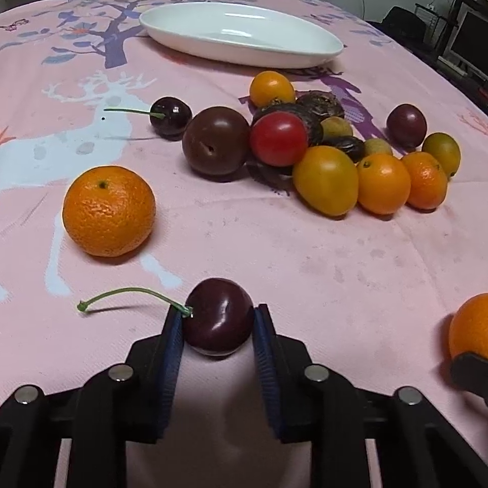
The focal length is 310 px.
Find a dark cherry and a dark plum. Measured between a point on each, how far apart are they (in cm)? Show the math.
Dark cherry: pixel (218, 316), depth ≈ 10.9 cm
Dark plum: pixel (216, 140), depth ≈ 16.3 cm
Offset in the image plane ≈ 8.0 cm
Depth offset = 16.3 - 10.9 = 5.4 cm
Distance = sqrt(offset in the image plane^2 + depth offset^2) = sqrt(8.0^2 + 5.4^2) = 9.7 cm
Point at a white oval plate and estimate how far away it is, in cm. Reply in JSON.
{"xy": [239, 33], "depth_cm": 36.5}
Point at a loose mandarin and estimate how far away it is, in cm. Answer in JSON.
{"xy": [109, 210], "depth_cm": 12.6}
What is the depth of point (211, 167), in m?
0.172
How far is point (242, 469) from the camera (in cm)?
9.2
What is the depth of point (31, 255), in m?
0.138
